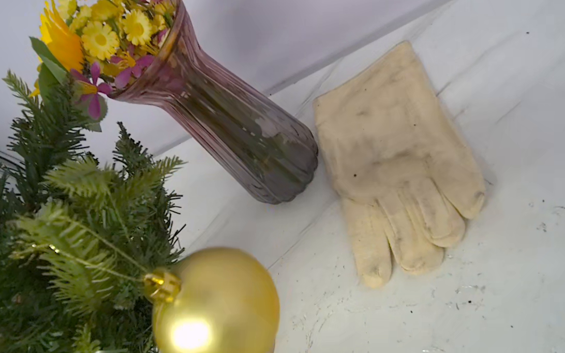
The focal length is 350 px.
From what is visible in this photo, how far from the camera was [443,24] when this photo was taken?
1.338ft

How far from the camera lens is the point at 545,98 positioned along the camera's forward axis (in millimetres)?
302

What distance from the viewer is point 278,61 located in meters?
0.544

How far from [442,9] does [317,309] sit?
348 millimetres

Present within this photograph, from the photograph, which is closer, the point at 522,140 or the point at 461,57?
the point at 522,140

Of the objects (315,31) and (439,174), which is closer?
(439,174)

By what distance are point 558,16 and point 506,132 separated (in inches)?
4.60

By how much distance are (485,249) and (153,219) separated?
25.7 cm

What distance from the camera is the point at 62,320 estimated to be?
17.5 centimetres

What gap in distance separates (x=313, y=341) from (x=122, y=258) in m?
0.215

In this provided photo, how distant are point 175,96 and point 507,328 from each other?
317 mm

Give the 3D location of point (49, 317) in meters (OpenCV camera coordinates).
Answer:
(-0.114, 0.065, 0.171)

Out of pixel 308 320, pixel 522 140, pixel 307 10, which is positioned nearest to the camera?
pixel 522 140

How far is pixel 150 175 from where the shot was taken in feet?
0.727

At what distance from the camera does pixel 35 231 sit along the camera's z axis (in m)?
0.160

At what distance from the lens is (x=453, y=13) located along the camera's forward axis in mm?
406

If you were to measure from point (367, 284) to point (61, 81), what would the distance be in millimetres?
284

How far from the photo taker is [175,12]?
0.961ft

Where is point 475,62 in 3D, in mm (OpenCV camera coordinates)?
(197, -105, 360)

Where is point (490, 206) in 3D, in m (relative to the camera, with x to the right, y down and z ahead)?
(0.178, 0.025, 0.289)

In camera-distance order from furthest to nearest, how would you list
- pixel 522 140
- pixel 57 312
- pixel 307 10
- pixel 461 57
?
pixel 307 10 → pixel 461 57 → pixel 522 140 → pixel 57 312

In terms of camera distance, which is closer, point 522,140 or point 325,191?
point 522,140

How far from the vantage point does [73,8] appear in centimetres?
27.2
